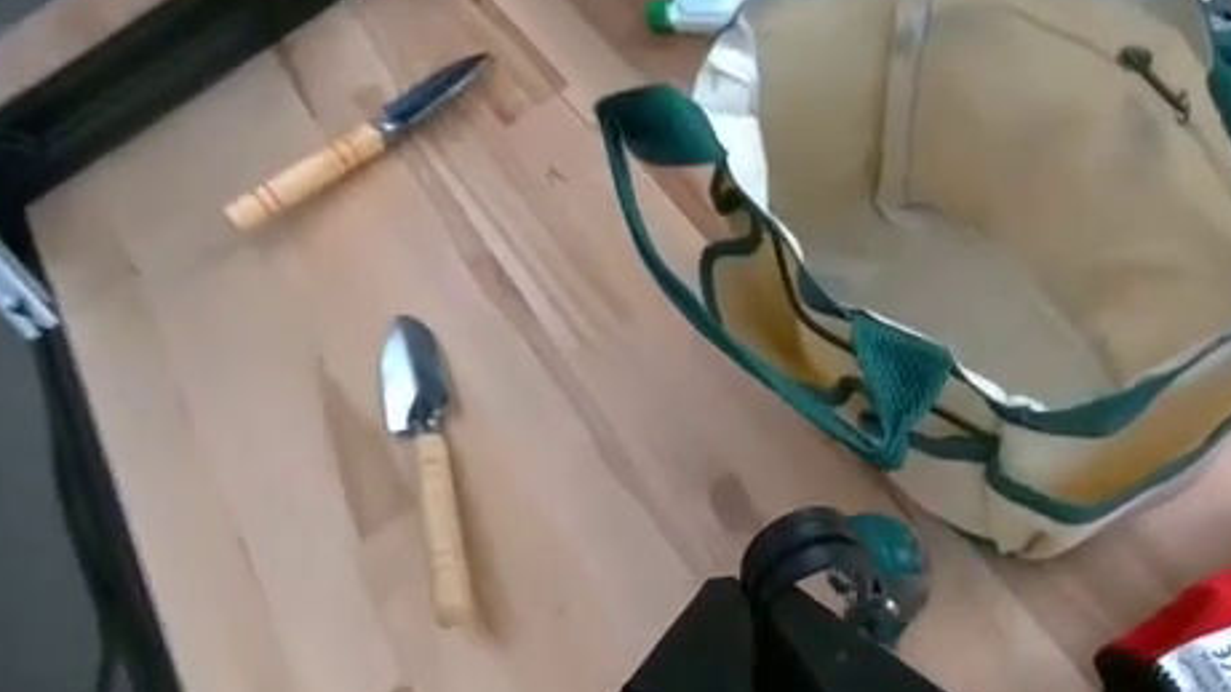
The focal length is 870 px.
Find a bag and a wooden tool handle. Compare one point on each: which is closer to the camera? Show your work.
Bag: at (1013, 276), depth: about 37.7 cm
Wooden tool handle: at (359, 145), depth: about 48.6 cm
Comparison: 37.7 < 48.6
Answer: bag
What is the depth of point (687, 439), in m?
0.385
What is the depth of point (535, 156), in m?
0.470
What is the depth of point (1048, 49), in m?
0.296
